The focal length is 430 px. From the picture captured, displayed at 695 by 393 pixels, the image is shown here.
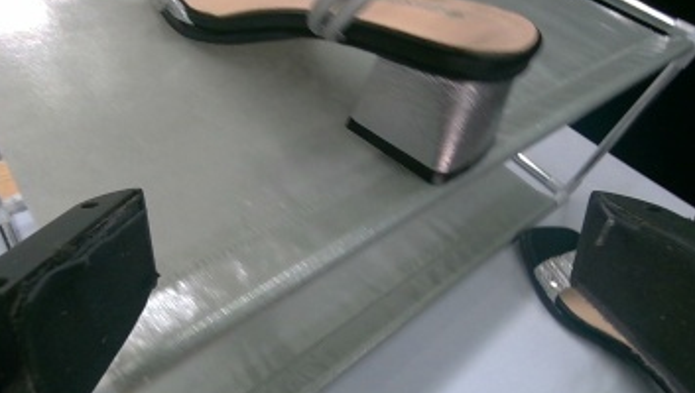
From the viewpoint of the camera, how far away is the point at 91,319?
6.5cm

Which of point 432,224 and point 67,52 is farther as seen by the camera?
point 432,224

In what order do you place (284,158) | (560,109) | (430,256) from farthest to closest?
(430,256) → (560,109) → (284,158)

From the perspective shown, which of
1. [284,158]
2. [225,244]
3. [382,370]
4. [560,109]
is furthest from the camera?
[382,370]

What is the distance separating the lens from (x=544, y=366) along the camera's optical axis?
338 mm

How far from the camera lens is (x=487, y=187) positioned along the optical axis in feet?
1.526

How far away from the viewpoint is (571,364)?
0.344 meters

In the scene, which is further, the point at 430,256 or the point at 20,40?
the point at 430,256

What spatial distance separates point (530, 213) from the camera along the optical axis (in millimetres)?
451

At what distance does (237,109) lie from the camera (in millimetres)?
189

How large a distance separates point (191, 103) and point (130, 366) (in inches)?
4.54

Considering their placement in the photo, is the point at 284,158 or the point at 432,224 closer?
the point at 284,158

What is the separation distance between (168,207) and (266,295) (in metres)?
0.050

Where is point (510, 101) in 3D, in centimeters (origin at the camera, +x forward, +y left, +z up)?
(23.5, -8.8, 5.2)

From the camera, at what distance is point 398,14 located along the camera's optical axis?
0.162 m

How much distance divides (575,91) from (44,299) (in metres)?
0.275

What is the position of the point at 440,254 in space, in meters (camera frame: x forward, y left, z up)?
(0.390, -0.084, -0.053)

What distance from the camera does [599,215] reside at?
0.257ft

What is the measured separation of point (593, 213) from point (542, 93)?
0.620 feet

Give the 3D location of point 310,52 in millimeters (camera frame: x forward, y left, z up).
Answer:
(227, 20, 76)

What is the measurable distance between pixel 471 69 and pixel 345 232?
7.0 centimetres

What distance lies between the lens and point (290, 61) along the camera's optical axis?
0.218 meters

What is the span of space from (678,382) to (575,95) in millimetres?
221
